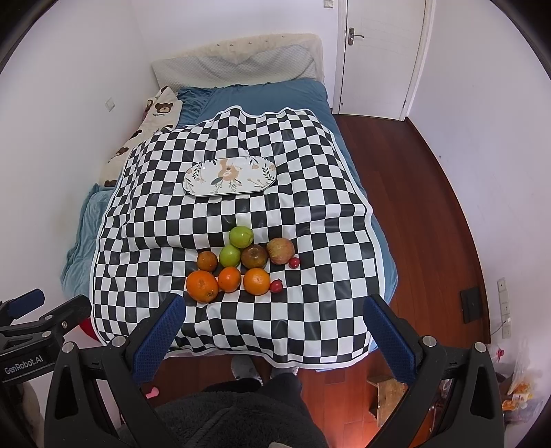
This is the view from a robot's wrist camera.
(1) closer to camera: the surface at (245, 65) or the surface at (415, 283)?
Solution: The surface at (415, 283).
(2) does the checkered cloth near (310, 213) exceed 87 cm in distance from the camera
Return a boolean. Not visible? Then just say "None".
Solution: False.
